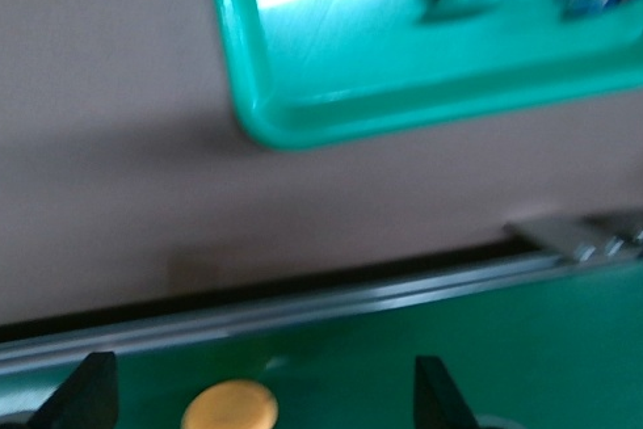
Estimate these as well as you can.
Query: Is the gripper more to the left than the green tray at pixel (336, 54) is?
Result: Yes.
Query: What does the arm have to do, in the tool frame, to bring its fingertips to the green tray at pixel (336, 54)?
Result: Right: 0.030 m, up: 0.116 m, forward: 0.124 m.
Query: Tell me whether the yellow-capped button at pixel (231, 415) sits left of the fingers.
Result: Yes.
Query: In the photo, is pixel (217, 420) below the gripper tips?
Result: Yes.
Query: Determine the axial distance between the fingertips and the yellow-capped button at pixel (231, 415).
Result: Roughly 0.061 m.
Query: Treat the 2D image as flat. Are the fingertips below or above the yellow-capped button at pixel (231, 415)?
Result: Above.
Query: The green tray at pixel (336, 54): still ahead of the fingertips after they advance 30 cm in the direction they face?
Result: No.
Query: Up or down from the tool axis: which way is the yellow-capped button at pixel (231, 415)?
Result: Down.
